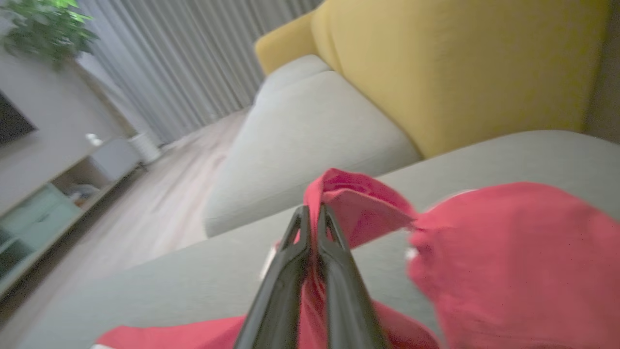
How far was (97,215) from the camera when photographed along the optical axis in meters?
2.253

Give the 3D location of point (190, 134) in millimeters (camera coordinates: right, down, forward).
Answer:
(-1790, -876, 3536)

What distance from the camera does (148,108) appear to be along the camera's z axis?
3414 mm

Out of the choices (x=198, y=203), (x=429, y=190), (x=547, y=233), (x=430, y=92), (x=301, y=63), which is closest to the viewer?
(x=547, y=233)

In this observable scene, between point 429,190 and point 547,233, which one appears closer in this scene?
point 547,233

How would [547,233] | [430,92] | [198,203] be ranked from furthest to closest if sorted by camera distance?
[198,203] → [430,92] → [547,233]

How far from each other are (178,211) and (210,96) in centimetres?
245.9

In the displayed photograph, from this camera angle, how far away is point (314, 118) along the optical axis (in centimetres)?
74.6

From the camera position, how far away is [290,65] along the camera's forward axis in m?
2.118

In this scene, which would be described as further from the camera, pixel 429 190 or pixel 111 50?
pixel 111 50

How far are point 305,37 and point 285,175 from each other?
2.268 meters

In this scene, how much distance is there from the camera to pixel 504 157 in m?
0.324

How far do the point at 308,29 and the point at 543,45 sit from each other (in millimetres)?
2351

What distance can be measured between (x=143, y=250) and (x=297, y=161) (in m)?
1.244

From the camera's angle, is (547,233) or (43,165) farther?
(43,165)

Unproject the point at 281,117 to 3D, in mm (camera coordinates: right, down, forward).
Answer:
(-109, -287, 892)

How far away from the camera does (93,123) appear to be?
2.651 meters

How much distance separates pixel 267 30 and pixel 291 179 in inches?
127.72

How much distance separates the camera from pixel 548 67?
1.227 ft

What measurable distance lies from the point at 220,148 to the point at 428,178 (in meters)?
2.249

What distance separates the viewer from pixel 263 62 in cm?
247.3

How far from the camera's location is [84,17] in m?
2.407

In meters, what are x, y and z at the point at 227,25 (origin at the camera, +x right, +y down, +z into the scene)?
(-1.037, -2.110, 2.949)
